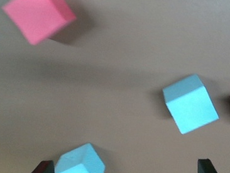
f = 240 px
Find the distance between the light blue cube at (190, 102) and the camera.
A) 54.1 centimetres B) 34.6 centimetres

B

Find the distance between the spot at pixel (202, 102) and the camera.
A) 21.7 centimetres B) 54.4 centimetres C) 34.4 centimetres D) 13.7 centimetres

C

Find the distance between the spot at pixel (173, 61) and the camera.
A) 19.8 centimetres B) 5.2 centimetres C) 38.7 centimetres D) 10.2 centimetres

C

Find the distance between the spot at pixel (220, 20) and the camera.
A) 35.5 centimetres B) 56.3 centimetres

A

Find the distance between the spot at pixel (178, 48) and the camera.
A) 74.3 centimetres B) 145.7 centimetres C) 19.3 centimetres D) 37.9 centimetres

D

Find the distance between the spot at pixel (219, 134) and the camera.
A) 42.3 centimetres B) 20.3 centimetres

A

How far back from the lens is the spot at pixel (15, 80)?
A) 43.2 centimetres B) 104.3 centimetres C) 162.2 centimetres D) 67.1 centimetres

A

